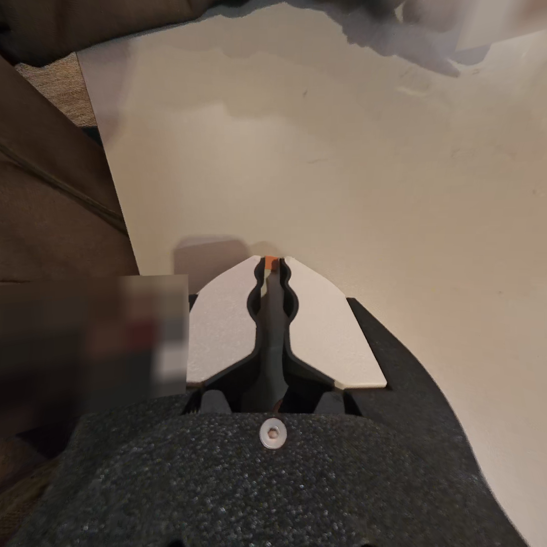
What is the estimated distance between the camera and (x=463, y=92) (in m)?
0.17

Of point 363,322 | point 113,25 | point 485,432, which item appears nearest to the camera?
point 363,322

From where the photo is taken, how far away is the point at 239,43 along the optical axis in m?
0.17

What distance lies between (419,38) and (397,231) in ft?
0.51

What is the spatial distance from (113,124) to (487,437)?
12.39 inches

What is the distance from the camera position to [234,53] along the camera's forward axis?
0.17 metres

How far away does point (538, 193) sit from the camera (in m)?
0.16

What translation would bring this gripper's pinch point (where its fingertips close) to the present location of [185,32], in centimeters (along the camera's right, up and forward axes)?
(-6.5, 17.2, 2.8)

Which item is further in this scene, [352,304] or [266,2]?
[266,2]

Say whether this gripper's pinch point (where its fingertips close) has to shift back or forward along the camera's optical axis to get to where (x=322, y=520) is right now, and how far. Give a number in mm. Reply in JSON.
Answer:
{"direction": "back", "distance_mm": 105}

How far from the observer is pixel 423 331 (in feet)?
0.48

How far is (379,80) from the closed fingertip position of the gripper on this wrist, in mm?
157

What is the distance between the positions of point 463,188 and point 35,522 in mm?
234

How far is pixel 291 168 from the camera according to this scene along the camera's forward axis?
0.16 m

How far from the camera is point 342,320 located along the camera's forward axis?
3.34 inches

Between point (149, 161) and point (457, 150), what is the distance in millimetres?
216

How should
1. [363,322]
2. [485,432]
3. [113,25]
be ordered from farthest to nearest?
[113,25] → [485,432] → [363,322]

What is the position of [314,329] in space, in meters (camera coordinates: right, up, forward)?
(0.015, -0.020, 0.080)

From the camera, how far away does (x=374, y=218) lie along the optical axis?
155mm

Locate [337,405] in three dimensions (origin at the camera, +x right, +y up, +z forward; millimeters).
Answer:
(16, -34, 59)

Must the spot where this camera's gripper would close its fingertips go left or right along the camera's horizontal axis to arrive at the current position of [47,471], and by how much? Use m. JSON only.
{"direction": "left", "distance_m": 0.084}

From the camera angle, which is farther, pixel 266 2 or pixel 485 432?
pixel 266 2

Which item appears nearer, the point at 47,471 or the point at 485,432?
the point at 47,471

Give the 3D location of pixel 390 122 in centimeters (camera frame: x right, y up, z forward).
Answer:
(8.4, 10.9, 16.5)

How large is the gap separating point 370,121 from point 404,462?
0.638 ft

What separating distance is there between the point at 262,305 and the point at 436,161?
157mm

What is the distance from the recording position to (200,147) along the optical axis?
16.0 cm
